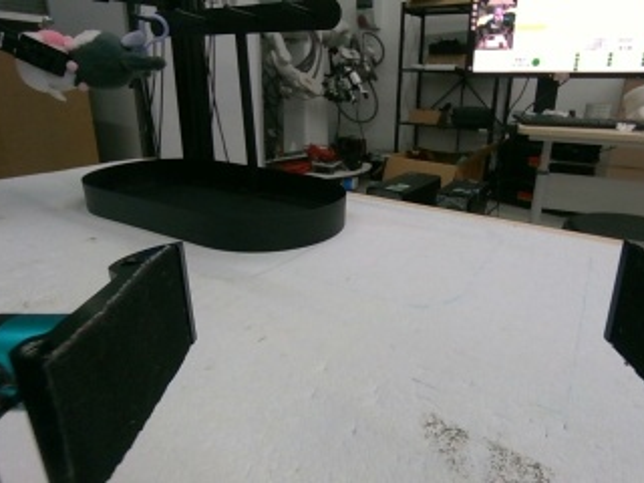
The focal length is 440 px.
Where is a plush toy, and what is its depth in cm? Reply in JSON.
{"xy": [111, 61], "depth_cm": 44.6}
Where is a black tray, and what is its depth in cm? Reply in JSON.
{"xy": [226, 200], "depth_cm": 48.4}
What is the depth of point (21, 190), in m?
0.513
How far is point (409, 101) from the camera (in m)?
3.357
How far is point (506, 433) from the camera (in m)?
0.177
